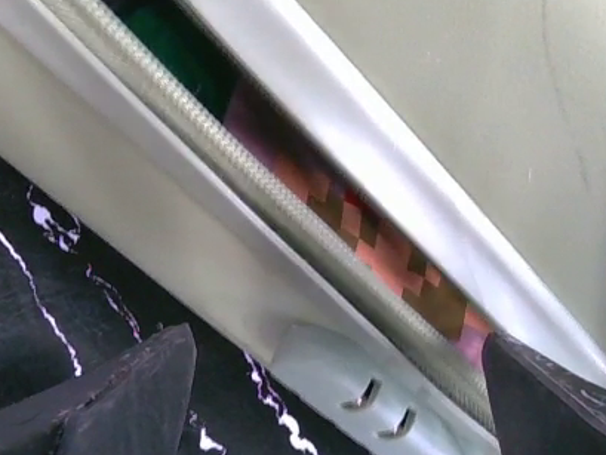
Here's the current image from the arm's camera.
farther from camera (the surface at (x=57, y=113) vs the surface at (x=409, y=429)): the surface at (x=409, y=429)
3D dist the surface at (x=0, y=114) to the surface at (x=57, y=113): 1.7 cm
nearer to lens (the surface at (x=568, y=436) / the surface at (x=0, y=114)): the surface at (x=568, y=436)
